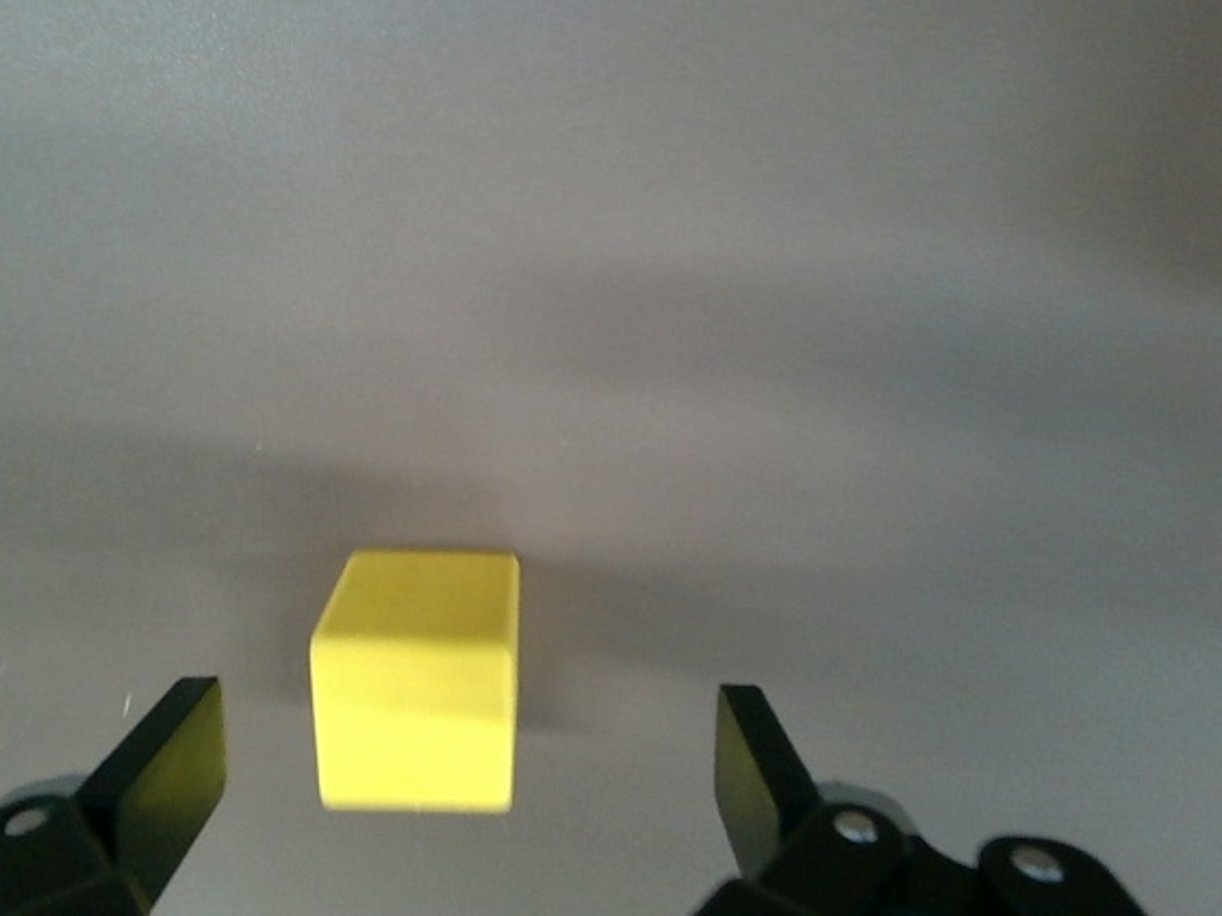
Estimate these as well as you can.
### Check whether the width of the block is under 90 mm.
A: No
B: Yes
B

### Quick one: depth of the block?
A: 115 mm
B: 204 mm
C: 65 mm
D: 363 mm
B

